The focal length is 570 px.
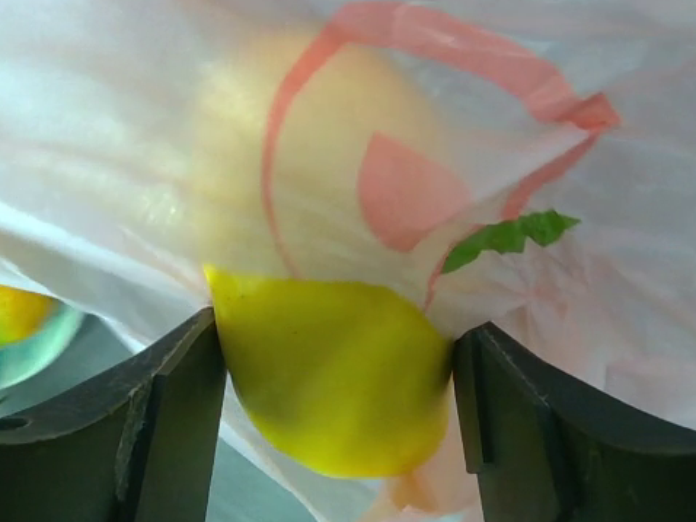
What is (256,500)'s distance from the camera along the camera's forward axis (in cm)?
33.1

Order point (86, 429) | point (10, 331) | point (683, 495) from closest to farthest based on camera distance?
point (683, 495) < point (86, 429) < point (10, 331)

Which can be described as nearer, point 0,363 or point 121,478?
point 121,478

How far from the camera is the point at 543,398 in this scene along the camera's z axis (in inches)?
3.52

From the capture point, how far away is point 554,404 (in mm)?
86

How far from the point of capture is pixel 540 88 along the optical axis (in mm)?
202

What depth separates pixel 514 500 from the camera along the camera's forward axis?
0.103m

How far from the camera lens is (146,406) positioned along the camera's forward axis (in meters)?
0.090

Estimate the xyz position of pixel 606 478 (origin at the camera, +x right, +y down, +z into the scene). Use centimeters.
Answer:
(3.0, 2.5, 6.5)

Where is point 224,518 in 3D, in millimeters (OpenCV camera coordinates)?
(-74, 154, 343)

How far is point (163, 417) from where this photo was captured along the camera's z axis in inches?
3.79

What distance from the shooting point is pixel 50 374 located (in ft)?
1.098

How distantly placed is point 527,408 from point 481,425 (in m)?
0.036

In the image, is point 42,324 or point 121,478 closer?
point 121,478

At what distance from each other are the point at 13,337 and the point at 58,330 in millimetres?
40

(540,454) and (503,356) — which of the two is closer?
(540,454)

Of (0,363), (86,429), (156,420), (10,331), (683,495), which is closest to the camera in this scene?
(683,495)

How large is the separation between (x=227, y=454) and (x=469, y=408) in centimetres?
22.4

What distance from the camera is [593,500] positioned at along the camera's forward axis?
6.9 centimetres

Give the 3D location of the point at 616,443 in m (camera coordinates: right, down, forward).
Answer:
(0.031, 0.021, 0.064)

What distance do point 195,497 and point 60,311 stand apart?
19.1 cm
